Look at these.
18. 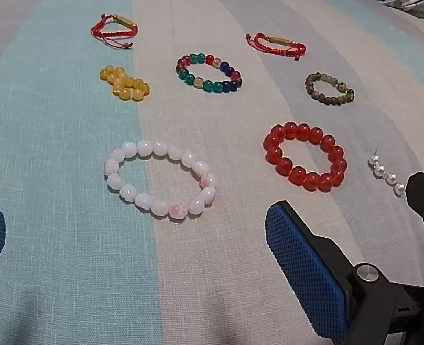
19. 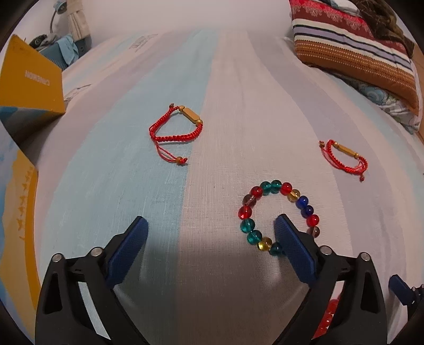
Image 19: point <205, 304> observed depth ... 8 cm
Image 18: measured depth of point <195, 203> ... 22 cm
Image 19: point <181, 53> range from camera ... 40 cm
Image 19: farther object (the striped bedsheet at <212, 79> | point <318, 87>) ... point <318, 87>
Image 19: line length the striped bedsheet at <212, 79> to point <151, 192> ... 24 cm
